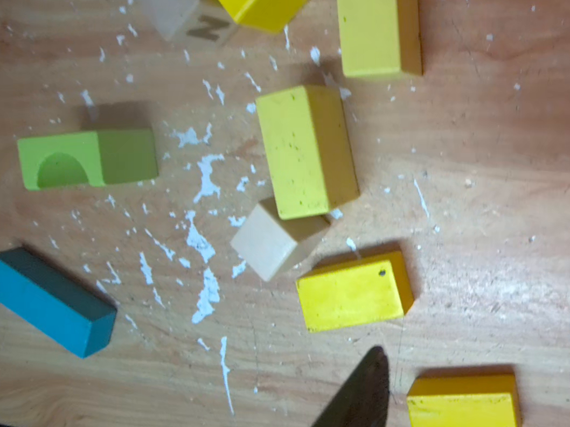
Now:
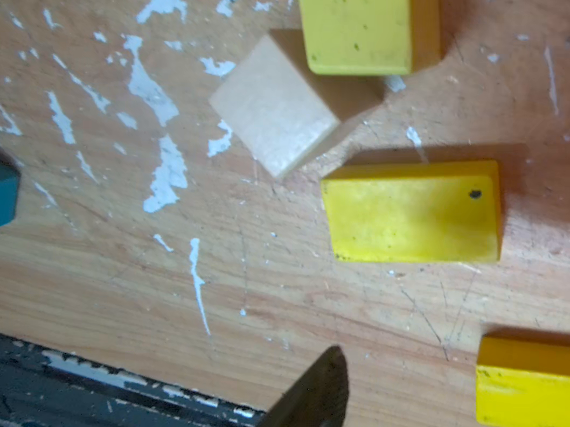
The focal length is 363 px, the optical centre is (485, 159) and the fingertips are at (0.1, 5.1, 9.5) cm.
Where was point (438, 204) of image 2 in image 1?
[362, 283]
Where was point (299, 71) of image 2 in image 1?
[274, 219]
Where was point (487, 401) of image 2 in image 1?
[417, 426]
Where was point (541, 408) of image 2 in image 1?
[453, 424]
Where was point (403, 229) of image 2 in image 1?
[345, 303]
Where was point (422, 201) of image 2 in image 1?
[353, 282]
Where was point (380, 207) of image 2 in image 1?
[330, 291]
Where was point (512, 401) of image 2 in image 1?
[433, 423]
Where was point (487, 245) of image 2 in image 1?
[395, 304]
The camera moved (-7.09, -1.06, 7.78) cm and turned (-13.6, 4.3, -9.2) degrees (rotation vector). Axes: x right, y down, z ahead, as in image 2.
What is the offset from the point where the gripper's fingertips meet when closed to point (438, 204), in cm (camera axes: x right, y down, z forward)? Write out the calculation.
Same point in image 1: (362, 283)
Lens distortion: small
With the camera's turn undone = (362, 283) rotated by (13.6, -4.3, 9.2) degrees = (326, 172)
Parallax in x = 326 - 438 = -112 px
Pixels from centre = 326 - 485 = -159 px
Depth = (focal length * move right - pixels from centre * move ahead) / parallax = (363 * (-7.09) - (-159) * 7.78) / (-112) = (-2573.67 - (-1237.02)) / (-112) = -1336.65 / (-112) = 11.9 cm
Right of the camera = (x - centre x) * depth / focal length = (438 - 485) * 11.9 / 363 = -1.5 cm
Down from the camera = (y - centre y) * depth / focal length = (204 - 159) * 11.9 / 363 = 1.5 cm
Offset = (right, down, depth) - fingertips = (-1.5, 1.5, 11.9) - (0.1, 5.1, 9.5) = (-1.6, -3.6, 2.4) cm
Between the fingers? no
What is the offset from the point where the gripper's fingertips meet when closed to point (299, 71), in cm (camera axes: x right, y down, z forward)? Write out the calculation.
Same point in image 1: (274, 219)
Lens distortion: small
With the camera's turn undone = (274, 219) rotated by (13.6, -4.3, 9.2) degrees = (236, 95)
Parallax in x = 236 - 299 = -63 px
Pixels from centre = 236 - 485 = -249 px
Depth = (focal length * move right - pixels from centre * move ahead) / parallax = (363 * (-7.09) - (-249) * 7.78) / (-63) = (-2573.67 - (-1937.22)) / (-63) = -636.45 / (-63) = 10.1 cm
Right of the camera = (x - centre x) * depth / focal length = (299 - 485) * 10.1 / 363 = -5.2 cm
Down from the camera = (y - centre y) * depth / focal length = (71 - 159) * 10.1 / 363 = -2.4 cm
Offset = (right, down, depth) - fingertips = (-5.2, -2.4, 10.1) - (0.1, 5.1, 9.5) = (-5.3, -7.5, 0.6) cm
Between the fingers? no
